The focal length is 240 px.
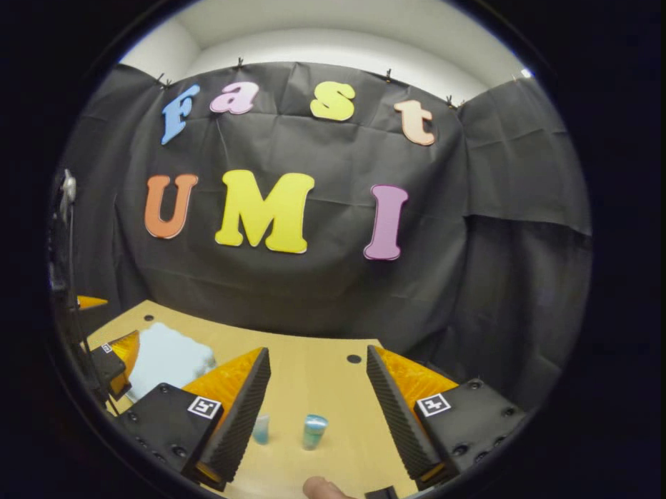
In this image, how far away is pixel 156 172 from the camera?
76.0 cm

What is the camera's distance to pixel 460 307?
911mm

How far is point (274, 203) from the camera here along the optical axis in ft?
2.56

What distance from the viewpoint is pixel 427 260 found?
0.91m

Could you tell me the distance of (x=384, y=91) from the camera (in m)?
0.86

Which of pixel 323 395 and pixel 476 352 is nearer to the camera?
pixel 323 395

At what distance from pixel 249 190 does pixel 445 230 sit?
2.763 feet

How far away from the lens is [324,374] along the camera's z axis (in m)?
0.60

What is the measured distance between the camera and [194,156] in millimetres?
783

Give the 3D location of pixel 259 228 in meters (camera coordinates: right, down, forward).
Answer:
(-0.265, -0.085, 0.777)

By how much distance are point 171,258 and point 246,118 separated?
75.1 centimetres

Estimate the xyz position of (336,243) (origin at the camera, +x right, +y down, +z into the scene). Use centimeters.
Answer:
(1.4, -2.3, 80.5)

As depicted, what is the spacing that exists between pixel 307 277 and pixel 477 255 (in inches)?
30.16

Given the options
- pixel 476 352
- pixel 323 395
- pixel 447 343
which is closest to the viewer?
pixel 323 395

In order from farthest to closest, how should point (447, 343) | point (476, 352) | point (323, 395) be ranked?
point (447, 343), point (476, 352), point (323, 395)

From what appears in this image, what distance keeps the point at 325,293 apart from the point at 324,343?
0.23 meters

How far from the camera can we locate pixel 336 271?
818mm

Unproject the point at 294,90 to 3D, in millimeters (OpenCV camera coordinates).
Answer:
(-159, -819, 765)

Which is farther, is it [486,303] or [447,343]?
[447,343]

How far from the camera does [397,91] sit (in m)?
0.87

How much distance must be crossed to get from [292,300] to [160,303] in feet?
2.18

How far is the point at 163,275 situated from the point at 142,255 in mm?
182

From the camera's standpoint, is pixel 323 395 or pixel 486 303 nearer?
pixel 323 395
